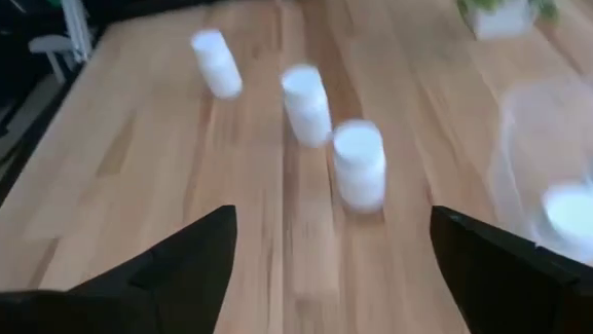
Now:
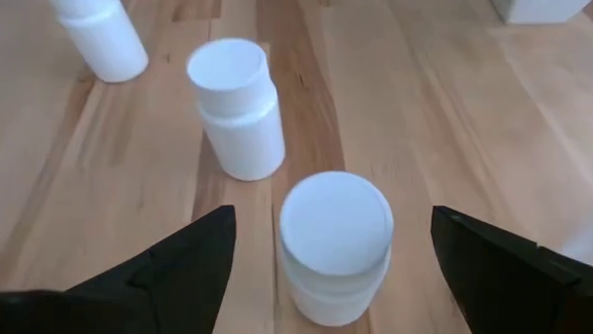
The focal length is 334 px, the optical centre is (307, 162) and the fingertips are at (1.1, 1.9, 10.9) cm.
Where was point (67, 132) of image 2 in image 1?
[203, 127]
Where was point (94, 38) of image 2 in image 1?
[217, 75]
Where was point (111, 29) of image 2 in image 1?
[226, 69]
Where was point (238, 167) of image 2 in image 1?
[306, 137]
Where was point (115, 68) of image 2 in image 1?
[227, 91]
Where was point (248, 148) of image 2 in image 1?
[312, 124]
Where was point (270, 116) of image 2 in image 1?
[323, 107]
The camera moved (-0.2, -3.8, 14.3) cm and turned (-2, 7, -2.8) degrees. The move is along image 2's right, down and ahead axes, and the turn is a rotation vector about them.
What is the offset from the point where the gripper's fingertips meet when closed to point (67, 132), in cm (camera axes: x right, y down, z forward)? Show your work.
In image 1: (203, 127)
Lens distortion: small
Without the rotation = (203, 127) rotated by (2, -7, 2.8) degrees = (158, 107)
Shift in x = 158 - 67 = 91 px
Pixels from centre = 158 - 307 = -149 px
Depth = (focal length · move right - pixels from centre · move ahead) / shift = (334 · (-0.2) - (-149) · 14.3) / 91 = (-66.8 - (-2130.7)) / 91 = 2063.9 / 91 = 22.7 cm
Right of the camera ≈ -16.6 cm
Down from the camera ≈ -2.1 cm
Offset = (right, down, depth) - fingertips = (-16.6, -2.1, 22.7) - (1.1, 1.9, 10.9) = (-17.7, -4.0, 11.8) cm
Is that point where the fingertips would close? no
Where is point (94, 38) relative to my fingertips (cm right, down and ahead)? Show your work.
In image 1: (217, 75)
Lens distortion: small
Without the rotation = (217, 75) rotated by (2, -7, 2.8) degrees = (175, 53)
Shift in x = 175 - 94 = 81 px
Pixels from centre = 175 - 307 = -132 px
Depth = (focal length · move right - pixels from centre · move ahead) / shift = (334 · (-0.2) - (-132) · 14.3) / 81 = (-66.8 - (-1887.6)) / 81 = 1820.8 / 81 = 22.5 cm
Right of the camera ≈ -14.6 cm
Down from the camera ≈ -8.4 cm
Offset = (right, down, depth) - fingertips = (-14.6, -8.4, 22.5) - (1.1, 1.9, 10.9) = (-15.7, -10.3, 11.6) cm
Is that point where the fingertips would close? no
